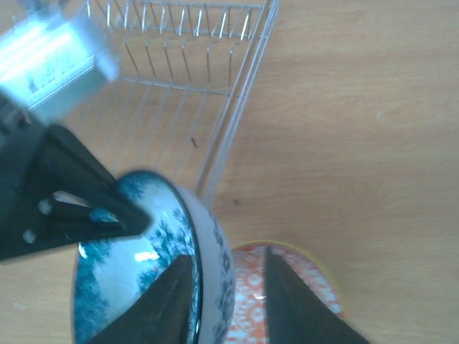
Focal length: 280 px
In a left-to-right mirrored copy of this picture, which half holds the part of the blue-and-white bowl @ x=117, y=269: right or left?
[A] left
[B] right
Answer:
B
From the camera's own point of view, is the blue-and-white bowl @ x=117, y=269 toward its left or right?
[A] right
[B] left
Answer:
B
